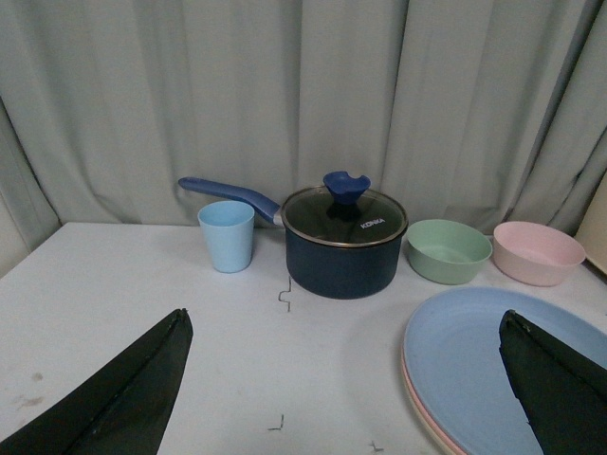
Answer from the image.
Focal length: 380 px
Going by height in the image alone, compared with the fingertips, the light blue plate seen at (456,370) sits lower.
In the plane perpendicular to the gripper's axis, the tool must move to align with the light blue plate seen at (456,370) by 15.3 cm right and 25.3 cm down.
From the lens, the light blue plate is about 39.5 cm away.
